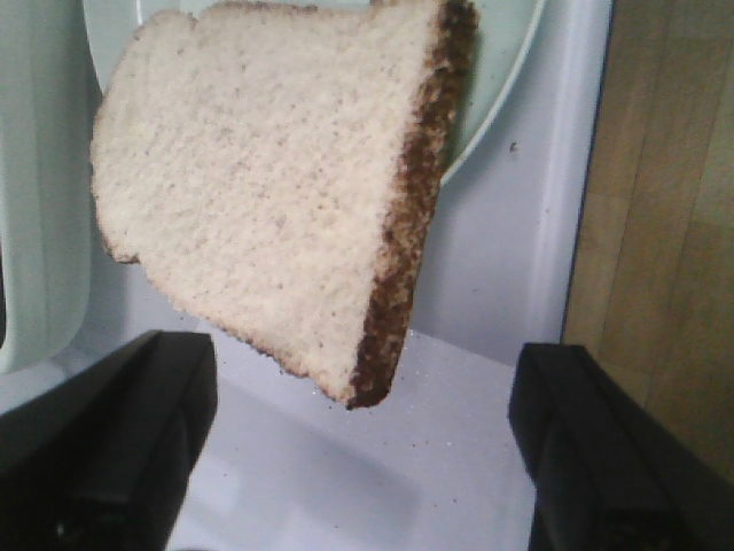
Question: Depth estimate for the plate at pixel (x=506, y=91), please. Reply in plain English.
Answer: I'd estimate 0.137 m.

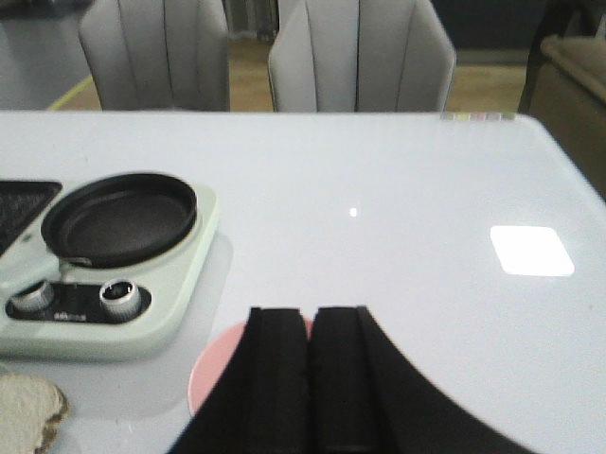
Question: Depth estimate for pixel (x=587, y=352), please. Reply in plain English.
Answer: I'd estimate 0.459 m.

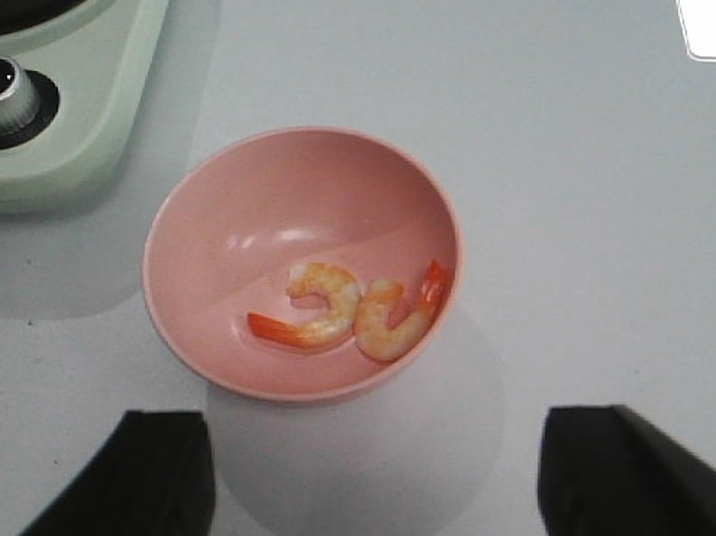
Question: Depth estimate for the pink bowl at pixel (x=192, y=251), please. Reply in plain English.
Answer: I'd estimate 0.325 m.

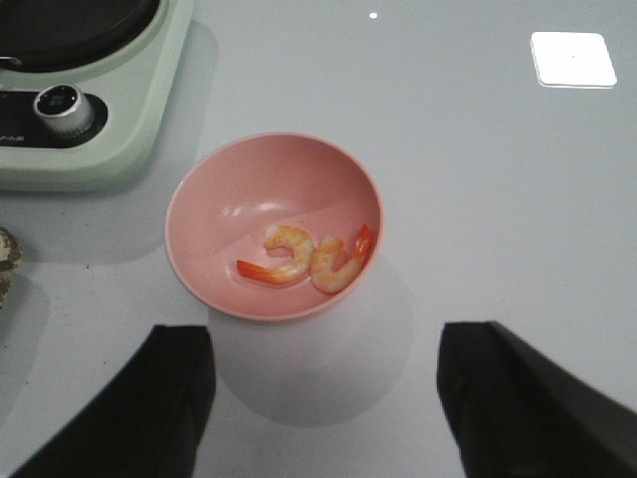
Question: Depth estimate for the pink bowl at pixel (x=214, y=213), please. Reply in plain English.
Answer: I'd estimate 0.337 m.

